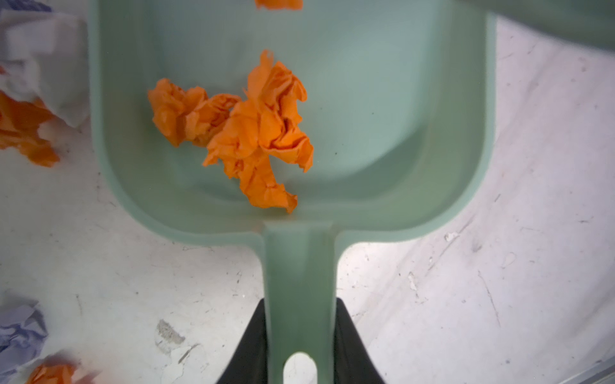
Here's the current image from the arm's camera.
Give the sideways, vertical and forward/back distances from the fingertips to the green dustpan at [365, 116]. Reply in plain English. 0.031 m right, 0.071 m up and 0.044 m forward to get there.
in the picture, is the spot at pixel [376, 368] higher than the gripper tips No.
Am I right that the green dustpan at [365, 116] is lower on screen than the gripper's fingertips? No.
